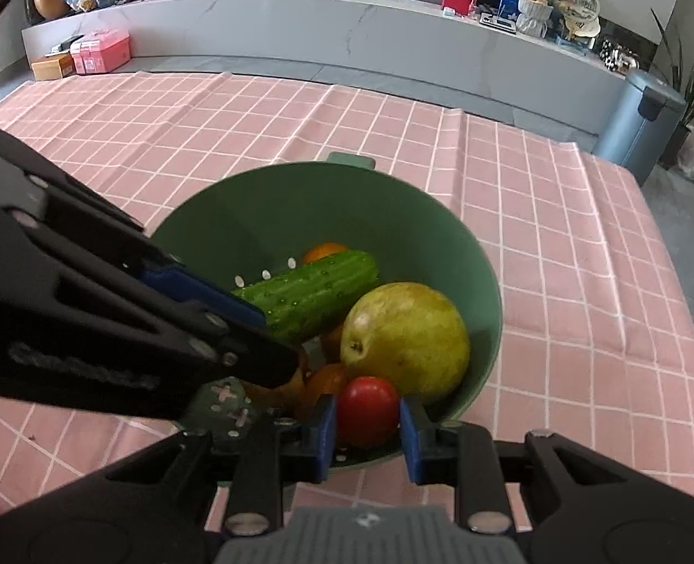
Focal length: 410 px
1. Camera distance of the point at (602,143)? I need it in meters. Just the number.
1.283
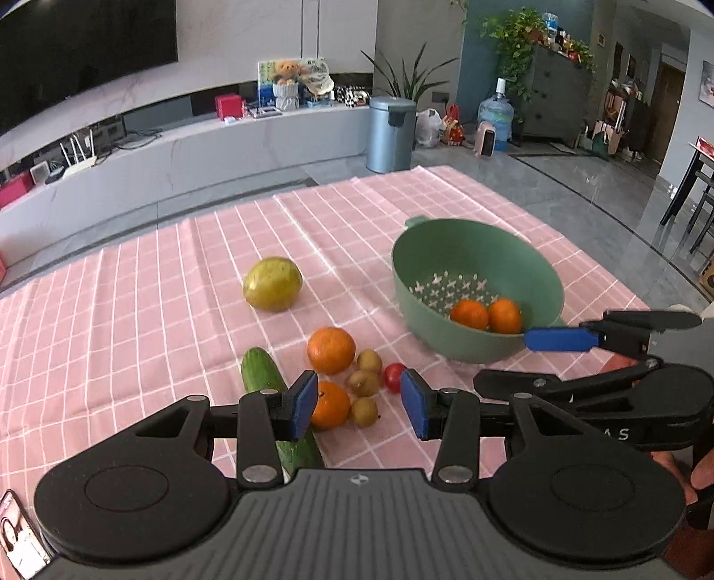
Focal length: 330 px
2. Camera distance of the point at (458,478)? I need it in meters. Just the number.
0.061
